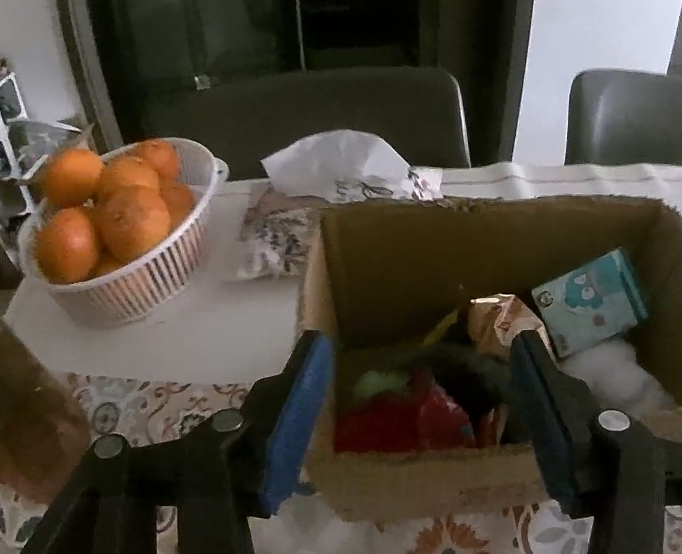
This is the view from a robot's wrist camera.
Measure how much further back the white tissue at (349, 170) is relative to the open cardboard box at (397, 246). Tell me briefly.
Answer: 13.3 cm behind.
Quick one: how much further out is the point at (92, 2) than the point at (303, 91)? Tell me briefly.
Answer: Approximately 56.9 cm.
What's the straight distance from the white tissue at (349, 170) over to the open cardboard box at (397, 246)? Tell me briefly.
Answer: 15.8 cm
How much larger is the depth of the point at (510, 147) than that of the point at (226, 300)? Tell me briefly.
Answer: Approximately 96.5 cm.
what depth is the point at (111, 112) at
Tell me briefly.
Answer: Roughly 136.7 cm from the viewpoint.
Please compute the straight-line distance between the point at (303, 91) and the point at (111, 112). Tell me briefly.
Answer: 125.9 cm
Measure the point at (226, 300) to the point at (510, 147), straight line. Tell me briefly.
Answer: It's about 128.7 cm.
